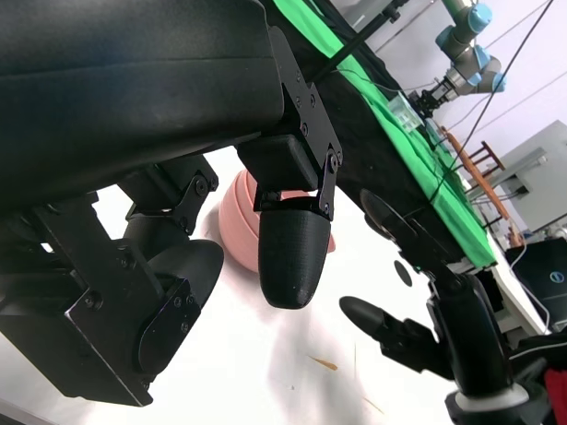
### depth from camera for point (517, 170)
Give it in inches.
58.7 in, roughly.

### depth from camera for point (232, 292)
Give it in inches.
13.3 in, roughly.

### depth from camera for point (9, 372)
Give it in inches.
7.5 in, roughly.

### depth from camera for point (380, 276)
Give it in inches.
23.8 in, roughly.

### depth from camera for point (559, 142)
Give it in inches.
57.8 in, roughly.

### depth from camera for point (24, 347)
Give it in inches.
3.1 in, roughly.

